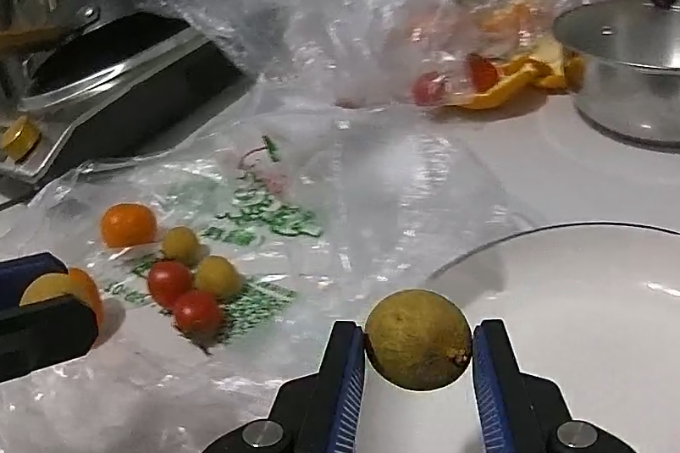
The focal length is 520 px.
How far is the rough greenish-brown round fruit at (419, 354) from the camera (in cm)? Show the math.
Actual size ~ 2.4 cm
Opposite edges: (412, 290), (424, 391)
Size in pixels = sqrt((424 - 412)**2 + (391 - 290)**2) = 102 px
Depth = focal length * actual size / size in pixels = 520 * 2.4 / 102 = 12.2 cm
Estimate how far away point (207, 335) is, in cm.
25.4
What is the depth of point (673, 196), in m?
0.290
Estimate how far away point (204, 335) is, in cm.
25.2
